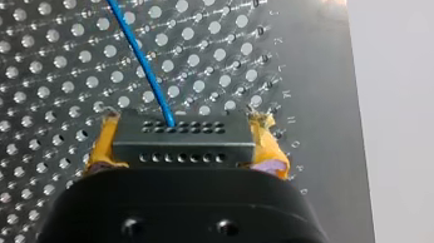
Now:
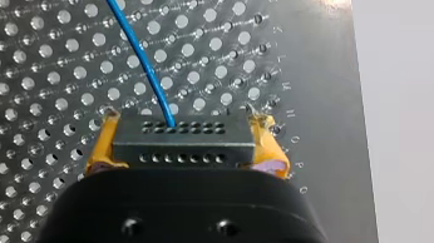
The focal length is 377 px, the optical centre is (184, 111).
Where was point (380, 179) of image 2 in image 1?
[377, 181]
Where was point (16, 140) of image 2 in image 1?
[32, 145]
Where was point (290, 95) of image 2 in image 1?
[290, 103]
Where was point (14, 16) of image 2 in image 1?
[30, 30]
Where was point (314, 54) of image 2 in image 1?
[313, 63]
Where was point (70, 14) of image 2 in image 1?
[84, 27]
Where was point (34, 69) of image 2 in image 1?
[49, 79]
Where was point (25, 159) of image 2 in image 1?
[41, 163]
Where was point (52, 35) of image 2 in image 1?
[65, 47]
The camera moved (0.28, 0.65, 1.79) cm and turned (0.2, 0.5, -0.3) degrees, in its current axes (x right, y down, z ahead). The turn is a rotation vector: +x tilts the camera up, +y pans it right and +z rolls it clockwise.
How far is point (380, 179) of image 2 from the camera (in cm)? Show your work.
Same point in image 1: (377, 181)
Lens distortion: small
Without the rotation = (377, 181) rotated by (-0.2, -0.5, 0.3) degrees = (373, 183)
Disparity in x = 373 - 380 = -7 px, too small to triangulate
Depth ≈ 31.7 cm
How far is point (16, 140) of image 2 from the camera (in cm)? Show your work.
Same point in image 1: (32, 145)
Lens distortion: small
Without the rotation = (32, 145) rotated by (-0.2, -0.5, 0.3) degrees = (28, 146)
Disparity in x = 28 - 16 = 12 px
Pixels from centre = 28 - 184 = -156 px
Depth = (focal length × move right - pixels from centre × move ahead) / disparity = (377 × 0.28 - (-156) × 1.79) / 12 = (105.56 - (-279.24)) / 12 = 384.8 / 12 = 32.1 cm
